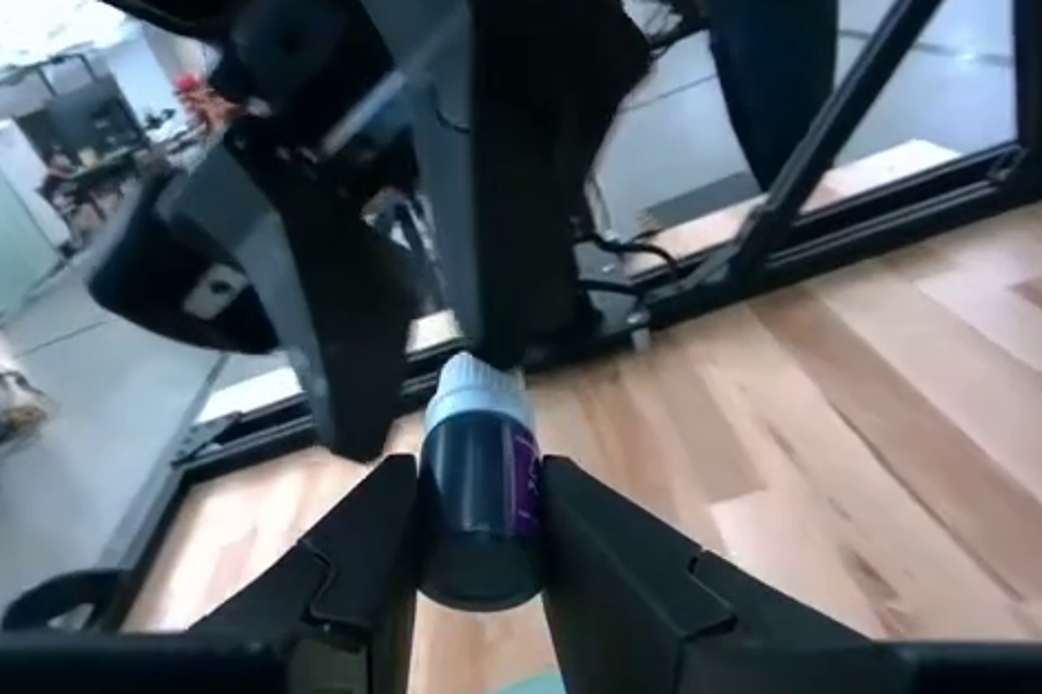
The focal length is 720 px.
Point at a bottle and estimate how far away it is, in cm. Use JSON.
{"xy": [479, 460], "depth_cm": 10.0}
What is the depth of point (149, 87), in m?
5.047
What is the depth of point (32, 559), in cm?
281.8
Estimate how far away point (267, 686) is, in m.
0.035
